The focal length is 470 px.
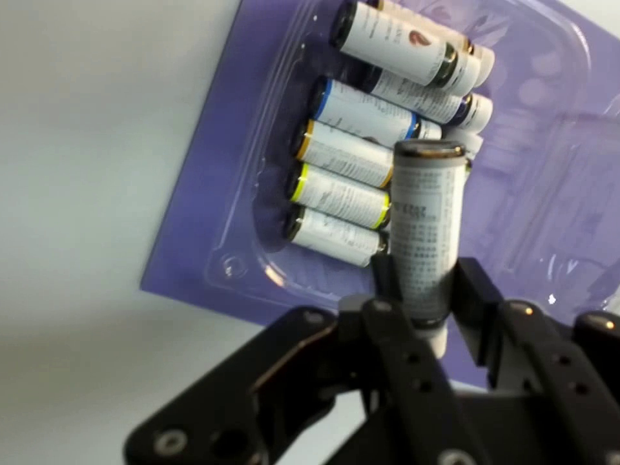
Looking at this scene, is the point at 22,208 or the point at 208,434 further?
the point at 22,208

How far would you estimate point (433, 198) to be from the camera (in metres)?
0.145

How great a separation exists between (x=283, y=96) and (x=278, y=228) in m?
0.079

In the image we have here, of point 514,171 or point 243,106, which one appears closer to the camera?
point 243,106

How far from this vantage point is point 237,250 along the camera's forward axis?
0.984 ft

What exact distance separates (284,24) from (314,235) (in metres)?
0.119

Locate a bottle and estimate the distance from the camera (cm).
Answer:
[428, 206], 14.6 cm

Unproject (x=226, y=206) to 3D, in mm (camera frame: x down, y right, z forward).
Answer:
(-15, -50, 290)

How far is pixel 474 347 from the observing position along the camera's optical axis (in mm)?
147

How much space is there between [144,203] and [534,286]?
0.896 ft

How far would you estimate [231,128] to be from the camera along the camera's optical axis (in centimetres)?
27.6

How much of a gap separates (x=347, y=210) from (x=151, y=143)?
0.385 ft

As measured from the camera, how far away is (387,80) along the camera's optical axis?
0.837 feet

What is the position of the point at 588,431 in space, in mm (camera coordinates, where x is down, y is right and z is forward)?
(32, 45, 73)

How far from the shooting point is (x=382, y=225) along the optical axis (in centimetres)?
28.6

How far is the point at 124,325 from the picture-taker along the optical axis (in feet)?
1.006

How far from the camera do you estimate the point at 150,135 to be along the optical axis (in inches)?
10.72

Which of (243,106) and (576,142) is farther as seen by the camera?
(576,142)
